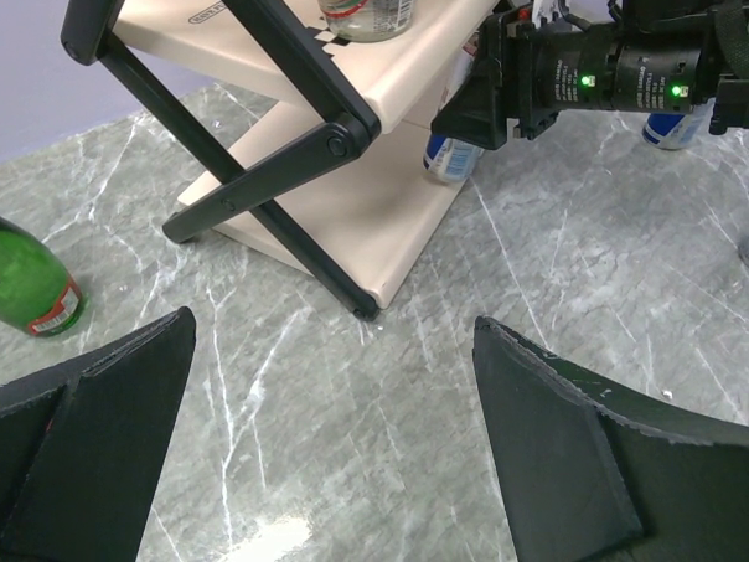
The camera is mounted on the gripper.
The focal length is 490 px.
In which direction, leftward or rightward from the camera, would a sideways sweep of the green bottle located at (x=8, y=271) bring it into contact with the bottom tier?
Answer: Rightward
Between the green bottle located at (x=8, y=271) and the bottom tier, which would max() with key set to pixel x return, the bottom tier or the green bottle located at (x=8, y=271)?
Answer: The bottom tier
